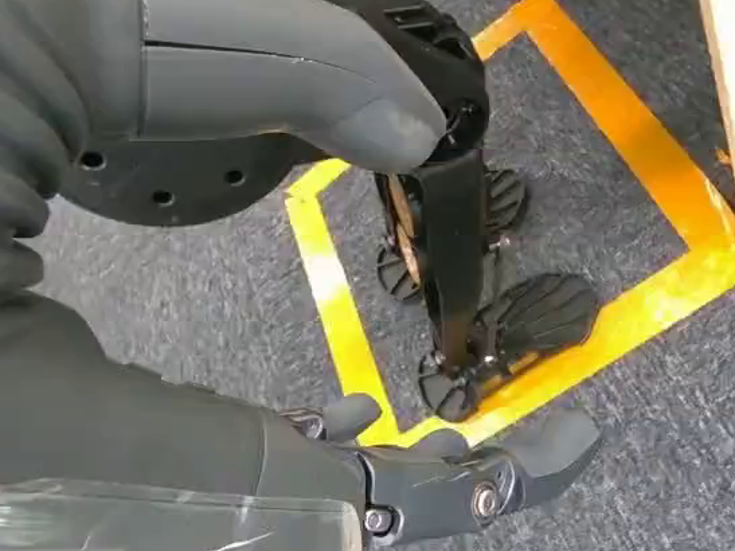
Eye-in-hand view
Seen from the camera, pixel (x=465, y=406) lies at a depth of 680 mm.
Of pixel (x=637, y=30) and pixel (x=570, y=350), the camera is farther from pixel (x=637, y=30).
The distance from the camera to pixel (x=78, y=195) is 274 mm.
Pixel (x=640, y=106) lies at roughly 702 mm from the camera.
The camera depth at pixel (x=703, y=85) is 664 mm.
The camera is separated from pixel (x=266, y=375) by 910 mm.
The 3D distance between pixel (x=637, y=30) and pixel (x=266, y=375) comes to 725 mm.
